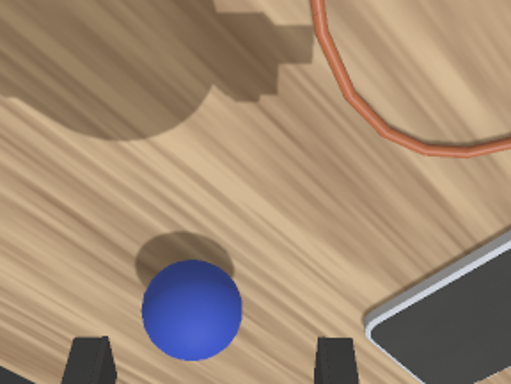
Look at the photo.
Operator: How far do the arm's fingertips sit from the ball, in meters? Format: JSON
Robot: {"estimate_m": 0.082}
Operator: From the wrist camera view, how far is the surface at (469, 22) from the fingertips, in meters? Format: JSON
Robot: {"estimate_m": 0.130}
